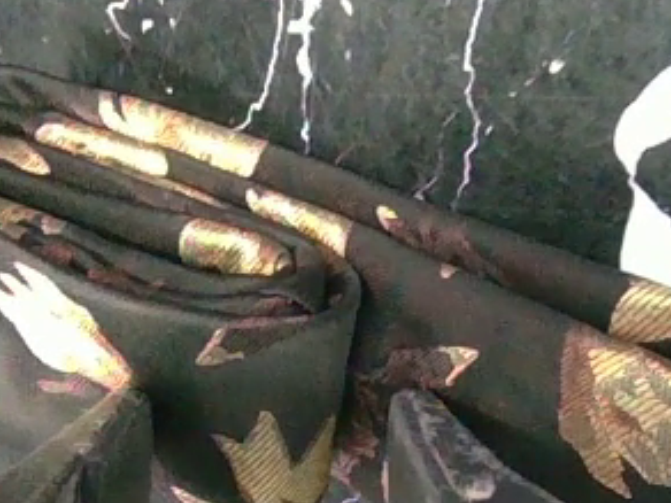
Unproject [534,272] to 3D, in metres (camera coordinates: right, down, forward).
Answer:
(0.027, 0.003, 0.138)

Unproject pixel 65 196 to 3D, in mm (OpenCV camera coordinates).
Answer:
(-44, -9, 163)

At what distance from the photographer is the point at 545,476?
0.466 ft

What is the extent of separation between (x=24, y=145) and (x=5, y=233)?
0.029 m

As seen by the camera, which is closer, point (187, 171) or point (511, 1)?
point (511, 1)

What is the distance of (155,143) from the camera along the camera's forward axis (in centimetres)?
16.9

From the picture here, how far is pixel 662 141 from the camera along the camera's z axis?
12.7 cm

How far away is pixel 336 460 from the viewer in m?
0.178

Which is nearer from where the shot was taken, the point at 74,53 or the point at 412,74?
the point at 412,74

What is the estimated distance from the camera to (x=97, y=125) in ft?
0.575

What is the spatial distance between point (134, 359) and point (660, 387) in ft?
0.233

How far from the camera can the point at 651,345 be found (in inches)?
5.11

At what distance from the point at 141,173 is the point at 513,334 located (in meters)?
0.069

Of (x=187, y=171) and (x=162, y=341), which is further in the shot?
(x=187, y=171)

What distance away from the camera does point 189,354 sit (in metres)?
0.137

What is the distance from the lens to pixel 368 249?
14.8 cm
